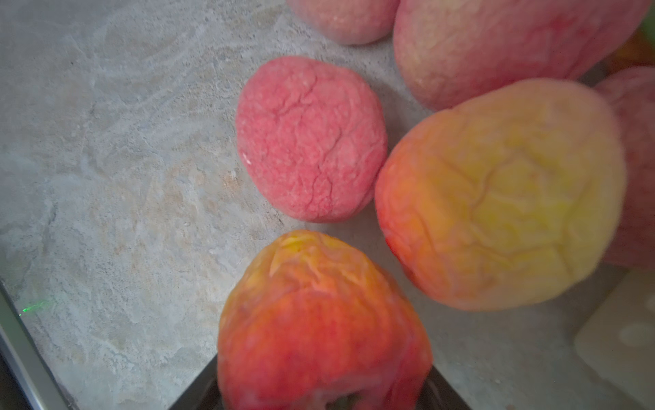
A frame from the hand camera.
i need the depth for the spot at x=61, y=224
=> 16.8 centimetres
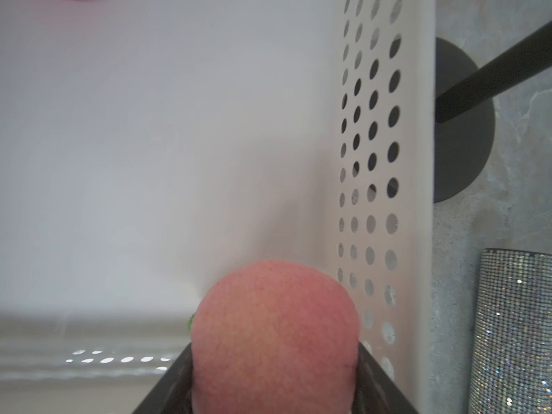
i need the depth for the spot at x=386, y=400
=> 6.4 centimetres
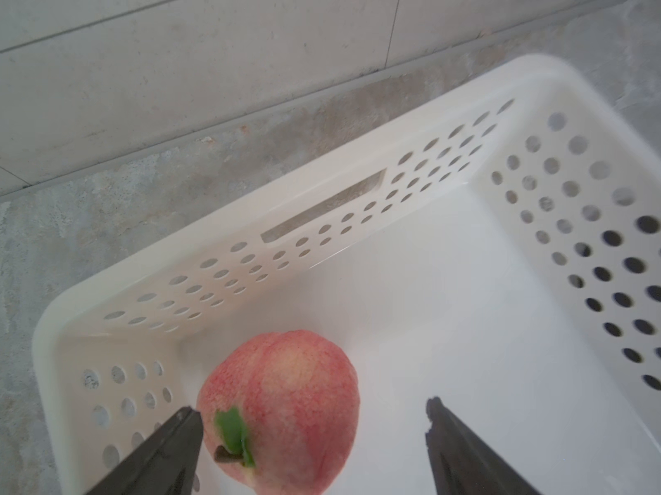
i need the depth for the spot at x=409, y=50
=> 24.4 centimetres
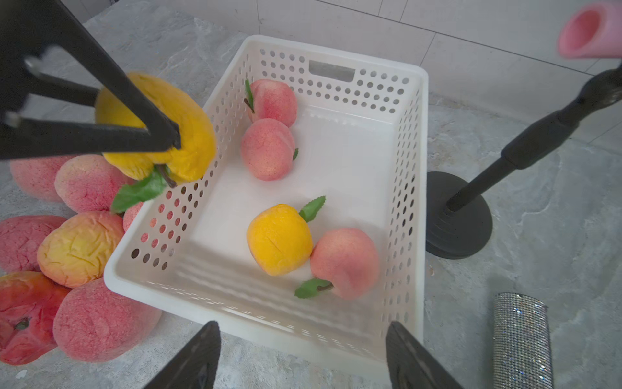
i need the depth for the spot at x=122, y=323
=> 18.5 centimetres
